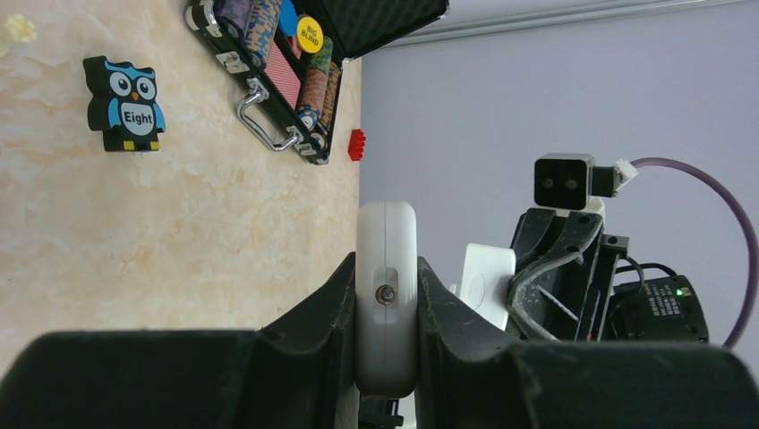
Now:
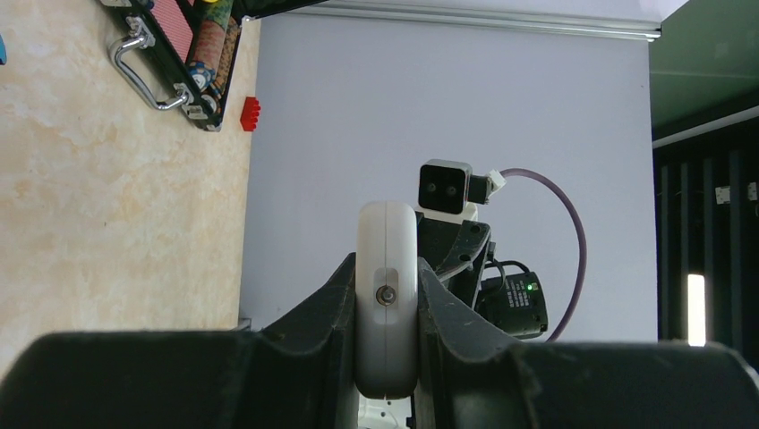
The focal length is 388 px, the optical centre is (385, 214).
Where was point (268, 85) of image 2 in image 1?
[372, 116]
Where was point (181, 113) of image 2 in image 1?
[294, 151]
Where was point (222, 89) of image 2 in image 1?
[328, 126]
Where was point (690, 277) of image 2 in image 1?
out of view
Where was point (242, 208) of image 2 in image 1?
[354, 232]
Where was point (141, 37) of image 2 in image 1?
[258, 93]
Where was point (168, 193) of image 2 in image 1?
[288, 222]
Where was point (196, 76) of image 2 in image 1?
[304, 118]
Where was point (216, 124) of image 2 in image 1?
[324, 158]
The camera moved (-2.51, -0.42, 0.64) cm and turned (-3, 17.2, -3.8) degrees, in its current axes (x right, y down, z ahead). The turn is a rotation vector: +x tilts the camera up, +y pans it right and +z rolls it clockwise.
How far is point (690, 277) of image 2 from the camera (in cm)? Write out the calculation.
Same point in image 1: out of view, so can't triangulate
Estimated depth ≈ 221.5 cm
